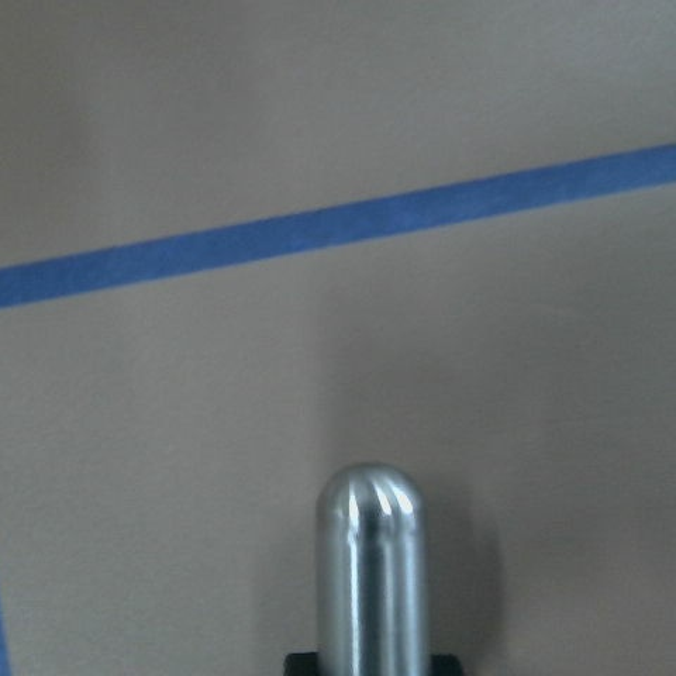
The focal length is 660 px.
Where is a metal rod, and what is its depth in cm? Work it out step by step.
Location: (372, 566)
Edge pixels: (319, 570), (424, 569)
Size in the image = sqrt((424 - 319)^2 + (570 - 569)^2) = 105 px
True size ≈ 2.3 cm
Distance = focal length * true size / size in the image = 660 * 2.3 / 105 = 14.5 cm
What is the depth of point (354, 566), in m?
0.14
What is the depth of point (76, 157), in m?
0.16
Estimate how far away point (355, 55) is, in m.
0.16
